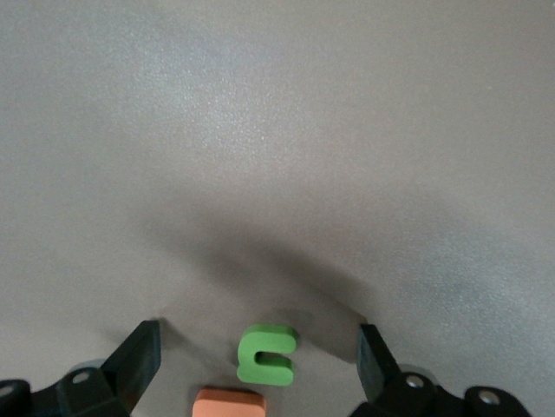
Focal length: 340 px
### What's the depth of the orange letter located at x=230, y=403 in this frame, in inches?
5.7 in.

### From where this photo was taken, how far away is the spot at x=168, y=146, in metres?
0.139 m.

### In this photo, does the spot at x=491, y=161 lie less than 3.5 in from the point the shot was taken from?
No.

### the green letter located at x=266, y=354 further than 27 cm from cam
No.

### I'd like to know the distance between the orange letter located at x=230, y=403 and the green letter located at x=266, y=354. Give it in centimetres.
2.5 cm.

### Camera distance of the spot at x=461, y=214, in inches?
5.5 in.

